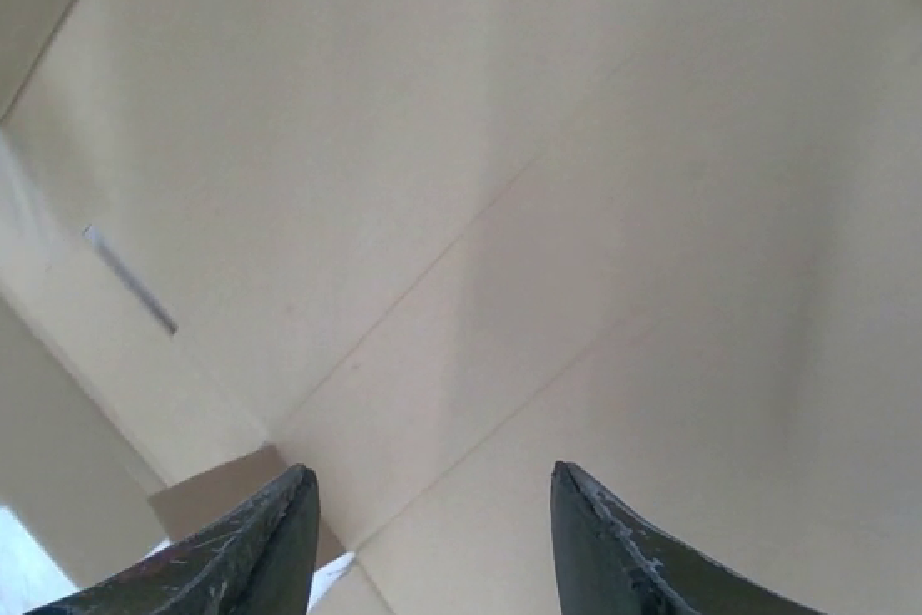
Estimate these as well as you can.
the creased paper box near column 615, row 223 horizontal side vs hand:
right
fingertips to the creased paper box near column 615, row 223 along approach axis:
10.7 cm
